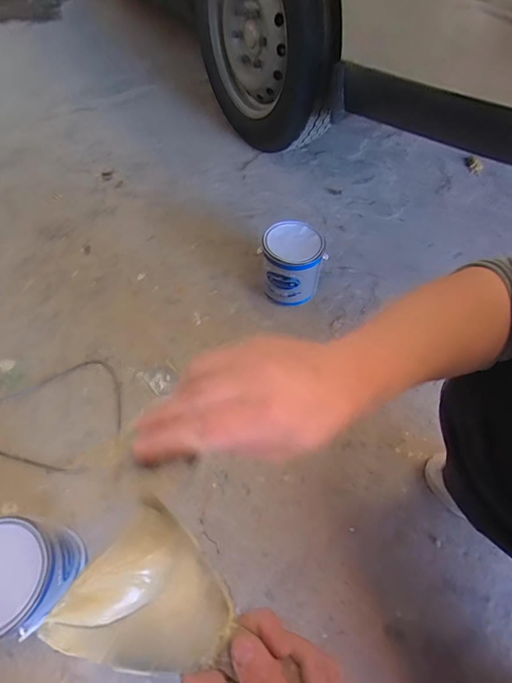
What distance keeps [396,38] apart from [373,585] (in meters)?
1.01

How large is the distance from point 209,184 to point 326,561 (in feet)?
3.70

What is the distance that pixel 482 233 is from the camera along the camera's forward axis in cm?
118.5

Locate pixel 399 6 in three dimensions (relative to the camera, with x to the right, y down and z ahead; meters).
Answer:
(0.237, -0.555, 0.593)

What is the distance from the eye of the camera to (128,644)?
0.708 feet

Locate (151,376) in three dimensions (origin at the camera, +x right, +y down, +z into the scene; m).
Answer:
(-0.248, 0.083, 0.850)

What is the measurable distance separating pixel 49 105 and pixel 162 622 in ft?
6.26

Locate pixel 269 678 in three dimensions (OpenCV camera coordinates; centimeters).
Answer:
(0.8, 20.0, 21.3)

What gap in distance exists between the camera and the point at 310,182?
1.28 meters

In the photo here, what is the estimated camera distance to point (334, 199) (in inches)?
48.27

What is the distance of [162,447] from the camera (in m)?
0.22

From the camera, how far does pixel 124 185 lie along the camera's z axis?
126.0 centimetres

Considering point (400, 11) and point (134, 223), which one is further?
point (134, 223)

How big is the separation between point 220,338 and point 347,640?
25.70 inches

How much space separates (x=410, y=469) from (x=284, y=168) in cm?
110.6

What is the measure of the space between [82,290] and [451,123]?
983 millimetres

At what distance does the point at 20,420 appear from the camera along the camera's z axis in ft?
2.61

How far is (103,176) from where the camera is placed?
1309 mm

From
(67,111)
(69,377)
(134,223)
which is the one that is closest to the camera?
(69,377)

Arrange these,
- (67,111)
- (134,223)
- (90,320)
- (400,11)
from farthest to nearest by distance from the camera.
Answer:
(67,111) > (134,223) > (90,320) > (400,11)

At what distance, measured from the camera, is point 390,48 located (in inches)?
28.10

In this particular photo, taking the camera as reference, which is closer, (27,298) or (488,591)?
(488,591)

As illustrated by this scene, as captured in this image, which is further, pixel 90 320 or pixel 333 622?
pixel 90 320
